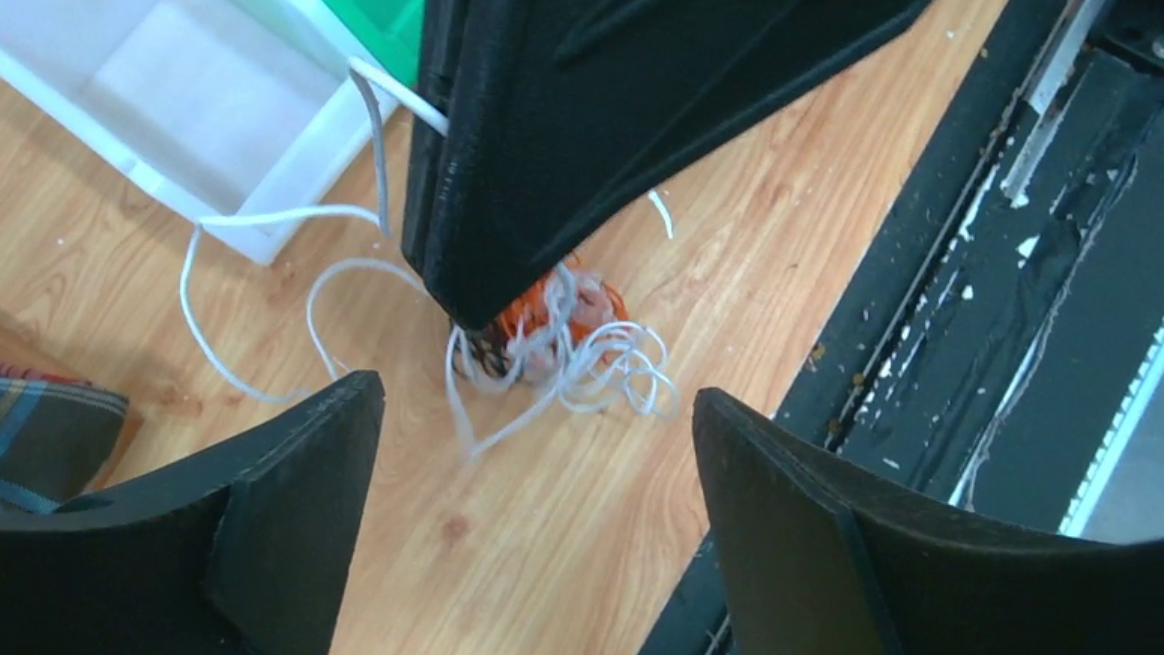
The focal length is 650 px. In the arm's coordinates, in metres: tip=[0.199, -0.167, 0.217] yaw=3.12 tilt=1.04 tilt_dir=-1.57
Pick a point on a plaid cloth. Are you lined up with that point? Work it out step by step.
Plaid cloth: pixel (3, 428)
Spot straight below the gripper: (554, 413)
Offset right in the image: about -0.224 m
Offset up in the image: about -0.014 m
Image right, in the arm's axes = (cos(yaw), sin(yaw)) = (cos(3.12), sin(3.12)) = (-1.000, 0.022)
Image up, in the arm's axes = (-sin(yaw), cos(yaw)) = (-0.022, -1.000)
Move = offset right * image right + offset up * image up = -0.224 * (-1.000, 0.022) + (-0.014) * (-0.022, -1.000) = (0.224, 0.009) m
Goal = tip + move = (0.199, -0.167) + (0.224, 0.009) = (0.423, -0.158) m
Length of the move = sqrt(0.224^2 + 0.009^2) = 0.224 m
Lined up (within 0.02 m)? 0.224 >= 0.02, so no
